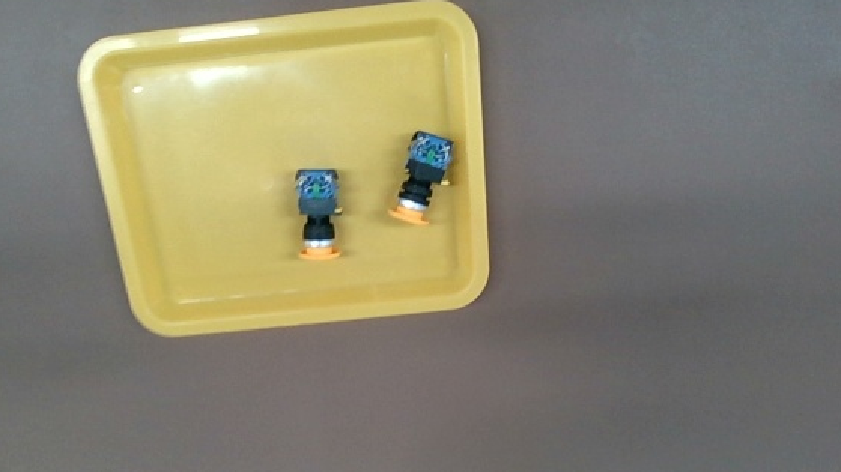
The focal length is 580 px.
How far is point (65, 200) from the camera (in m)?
0.542
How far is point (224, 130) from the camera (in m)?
0.524
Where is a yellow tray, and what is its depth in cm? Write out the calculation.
Location: (206, 116)
Endpoints: (104, 189), (482, 149)
Size in pixels = sqrt((482 - 104)^2 + (189 - 149)^2) = 380 px
True size ≈ 33.9 cm
Depth = focal length * true size / size in pixels = 580 * 33.9 / 380 = 51.7 cm
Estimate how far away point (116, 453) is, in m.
0.618
